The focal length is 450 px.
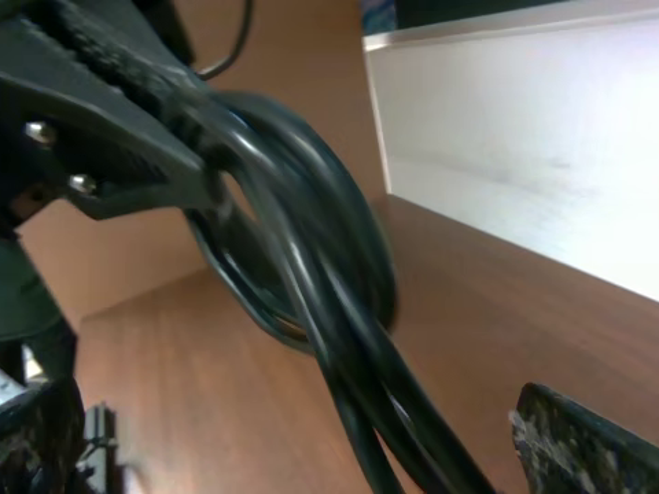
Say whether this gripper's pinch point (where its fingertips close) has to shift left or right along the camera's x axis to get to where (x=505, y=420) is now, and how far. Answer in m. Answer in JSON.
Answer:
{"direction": "right", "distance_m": 0.205}

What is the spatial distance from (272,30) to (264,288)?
3.007 ft

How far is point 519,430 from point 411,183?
40.10 inches

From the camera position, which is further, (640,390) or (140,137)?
(640,390)

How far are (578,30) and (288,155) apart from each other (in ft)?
2.151

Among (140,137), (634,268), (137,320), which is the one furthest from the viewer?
(137,320)

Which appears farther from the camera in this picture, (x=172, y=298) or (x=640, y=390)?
(x=172, y=298)

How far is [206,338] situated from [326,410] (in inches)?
11.73

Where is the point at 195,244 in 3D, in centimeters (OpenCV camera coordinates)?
(-30.7, -0.5, 100.2)

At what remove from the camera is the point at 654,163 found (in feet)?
1.868

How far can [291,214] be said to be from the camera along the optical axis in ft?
0.277

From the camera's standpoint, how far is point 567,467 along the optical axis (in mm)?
82

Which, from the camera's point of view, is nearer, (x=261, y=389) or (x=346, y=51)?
(x=261, y=389)

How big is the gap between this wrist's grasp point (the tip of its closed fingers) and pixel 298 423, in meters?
0.513

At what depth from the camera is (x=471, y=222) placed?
3.057ft

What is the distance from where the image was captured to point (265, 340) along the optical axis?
73.7cm

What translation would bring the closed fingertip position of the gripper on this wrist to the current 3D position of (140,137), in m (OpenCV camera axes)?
(-0.041, -0.062, 0.013)

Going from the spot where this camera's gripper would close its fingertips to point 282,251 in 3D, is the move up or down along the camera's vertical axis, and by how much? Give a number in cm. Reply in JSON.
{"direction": "up", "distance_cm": 3.3}

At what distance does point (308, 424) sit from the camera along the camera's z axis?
56.5cm

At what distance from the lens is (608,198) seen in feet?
2.102

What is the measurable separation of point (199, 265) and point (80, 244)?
0.837 feet

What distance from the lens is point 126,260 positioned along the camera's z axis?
0.946m

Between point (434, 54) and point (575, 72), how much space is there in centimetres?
29.0

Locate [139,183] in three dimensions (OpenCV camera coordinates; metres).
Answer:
(-0.057, -0.019, 0.131)

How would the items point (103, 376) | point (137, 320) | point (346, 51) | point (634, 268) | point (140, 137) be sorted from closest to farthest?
point (140, 137) → point (634, 268) → point (103, 376) → point (137, 320) → point (346, 51)

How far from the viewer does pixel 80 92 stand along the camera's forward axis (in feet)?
0.358

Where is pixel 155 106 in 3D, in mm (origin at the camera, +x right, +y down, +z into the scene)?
(-48, -39, 120)
